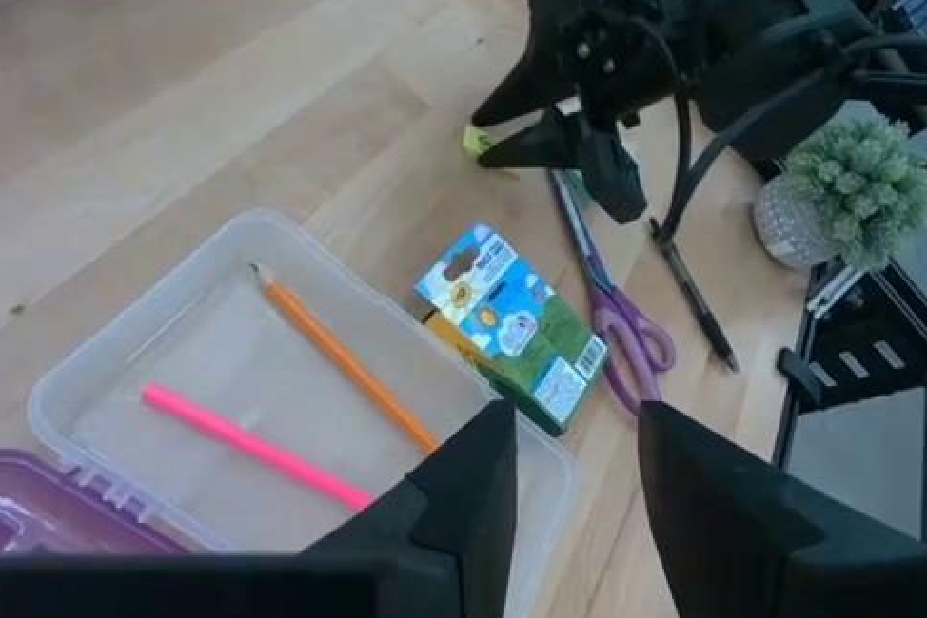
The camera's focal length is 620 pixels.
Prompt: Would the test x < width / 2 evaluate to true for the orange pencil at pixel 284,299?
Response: yes

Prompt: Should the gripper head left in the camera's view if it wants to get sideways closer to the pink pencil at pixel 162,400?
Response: yes

